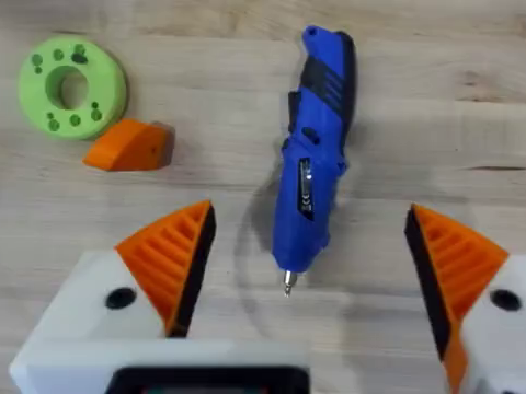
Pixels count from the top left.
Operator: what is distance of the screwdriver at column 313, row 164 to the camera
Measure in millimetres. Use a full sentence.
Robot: Along the camera's viewing axis, the screwdriver at column 313, row 164 is 322 millimetres out.
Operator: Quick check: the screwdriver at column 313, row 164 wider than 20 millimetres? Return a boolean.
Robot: True
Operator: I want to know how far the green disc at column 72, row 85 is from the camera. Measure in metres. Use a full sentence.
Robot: Measured from the camera, the green disc at column 72, row 85 is 0.364 metres away.
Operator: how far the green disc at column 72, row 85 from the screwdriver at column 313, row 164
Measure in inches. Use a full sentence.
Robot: A straight line from the green disc at column 72, row 85 to the screwdriver at column 313, row 164 would be 9.2 inches long.
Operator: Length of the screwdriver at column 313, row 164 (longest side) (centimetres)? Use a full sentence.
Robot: The estimate for the length of the screwdriver at column 313, row 164 is 21.4 centimetres.
